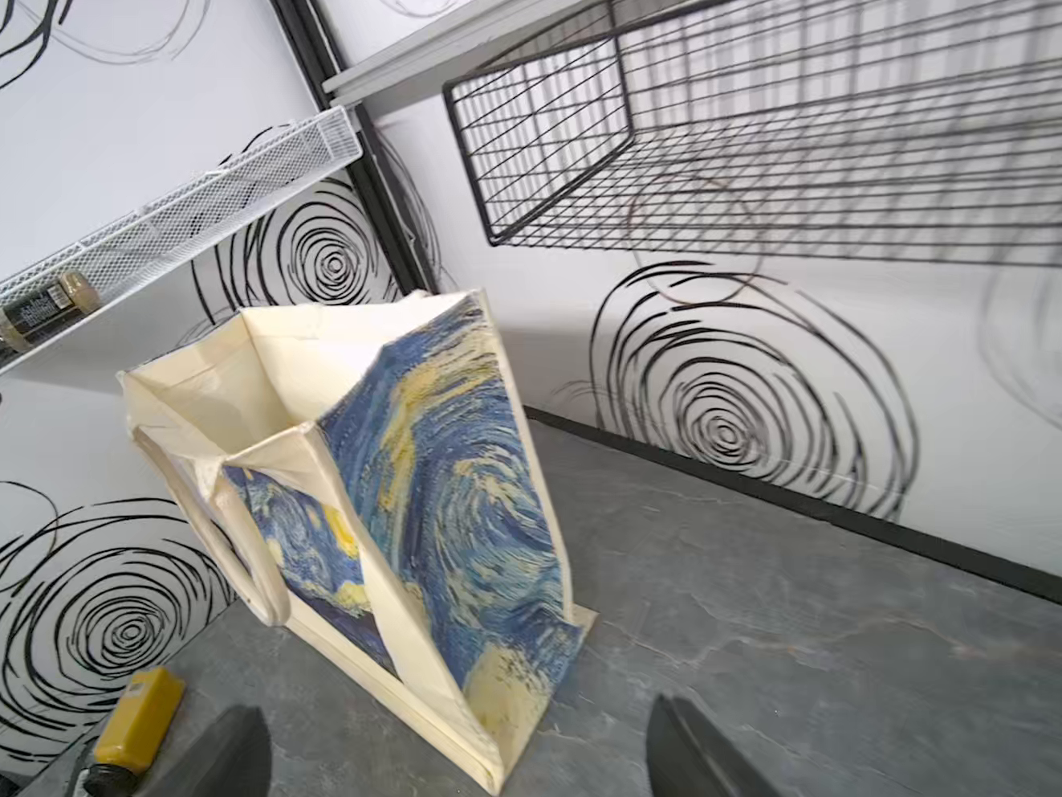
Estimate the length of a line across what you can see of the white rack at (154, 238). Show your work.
True size ≈ 6.3 cm
Edge pixels: (119, 220), (152, 280)
Apparent size = √((152 - 119)² + (280 - 220)²) = 68 px
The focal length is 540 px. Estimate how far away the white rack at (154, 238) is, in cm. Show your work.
Distance = focal length · true size / apparent size = 540 · 6.3 / 68 = 50.0 cm
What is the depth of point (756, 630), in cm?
40.8
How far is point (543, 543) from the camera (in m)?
0.411
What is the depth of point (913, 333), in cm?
37.3
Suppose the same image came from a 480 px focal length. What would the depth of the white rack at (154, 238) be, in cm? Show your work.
Distance = focal length · true size / apparent size = 480 · 6.3 / 68 = 44.5 cm
